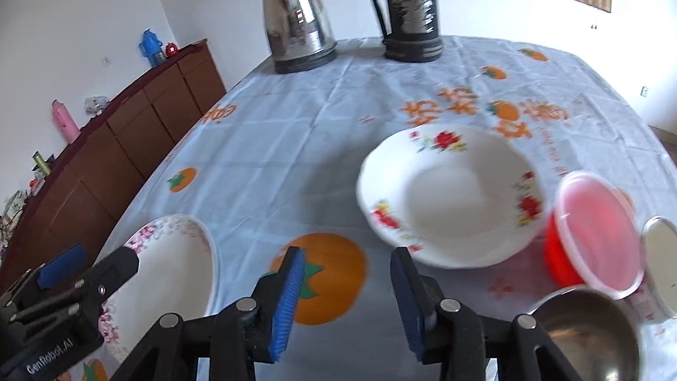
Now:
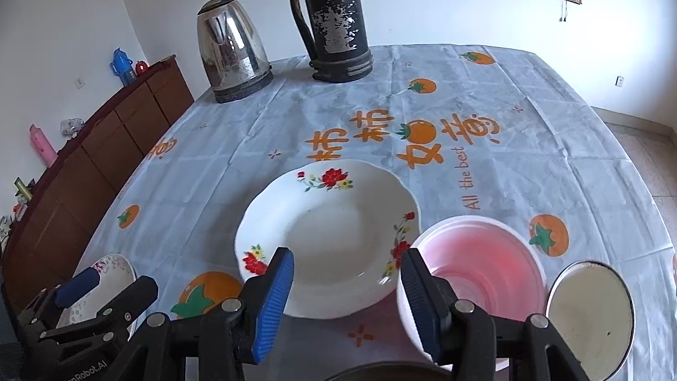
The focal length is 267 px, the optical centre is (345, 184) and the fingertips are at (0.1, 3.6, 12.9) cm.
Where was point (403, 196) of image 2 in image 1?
[517, 159]
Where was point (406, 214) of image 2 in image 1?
[525, 174]
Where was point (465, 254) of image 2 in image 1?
[578, 208]
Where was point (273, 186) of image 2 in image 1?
[388, 144]
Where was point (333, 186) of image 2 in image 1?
[447, 148]
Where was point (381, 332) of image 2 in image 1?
[518, 284]
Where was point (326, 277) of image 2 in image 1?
[458, 232]
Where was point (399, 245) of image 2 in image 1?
[526, 199]
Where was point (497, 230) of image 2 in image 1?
[602, 187]
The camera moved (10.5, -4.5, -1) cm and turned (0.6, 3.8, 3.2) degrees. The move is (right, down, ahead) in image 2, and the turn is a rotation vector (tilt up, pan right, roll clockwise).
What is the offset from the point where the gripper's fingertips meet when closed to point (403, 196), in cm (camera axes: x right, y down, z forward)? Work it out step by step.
In image 1: (517, 159)
Lens distortion: too large to triangulate
Depth ≈ 25.1 cm
Right of the camera ≈ 5.6 cm
Down from the camera ≈ 1.1 cm
From the fingertips = (right, down, depth) - fingertips = (5.6, 1.1, 25.1) - (0.1, 3.6, 12.9) = (5.5, -2.5, 12.2) cm
If I closed now, would that point be between the fingertips? no
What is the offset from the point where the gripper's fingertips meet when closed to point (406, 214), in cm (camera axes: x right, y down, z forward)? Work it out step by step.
In image 1: (525, 174)
Lens distortion: too large to triangulate
Depth ≈ 24.0 cm
Right of the camera = (x - centre x) × depth / focal length = (406 - 345) × 24.0 / 267 = 5.5 cm
Down from the camera = (y - centre y) × depth / focal length = (214 - 184) × 24.0 / 267 = 2.7 cm
From the fingertips = (right, down, depth) - fingertips = (5.5, 2.7, 24.0) - (0.1, 3.6, 12.9) = (5.4, -0.9, 11.1) cm
If I closed now, would that point be between the fingertips? no
